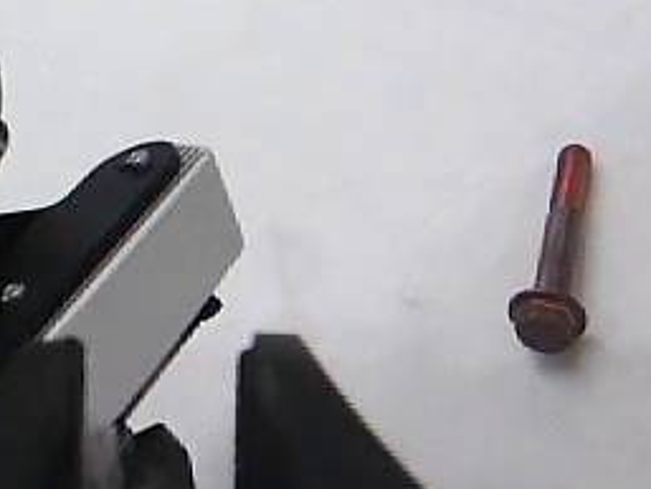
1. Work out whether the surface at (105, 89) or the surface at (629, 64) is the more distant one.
The surface at (105, 89).
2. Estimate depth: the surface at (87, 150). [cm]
53.3 cm.
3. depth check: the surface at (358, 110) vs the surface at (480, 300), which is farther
The surface at (358, 110).
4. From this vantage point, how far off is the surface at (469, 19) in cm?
46.9 cm.
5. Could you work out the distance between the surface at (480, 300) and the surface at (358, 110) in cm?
11.2 cm.
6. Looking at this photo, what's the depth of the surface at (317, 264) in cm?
42.2 cm.
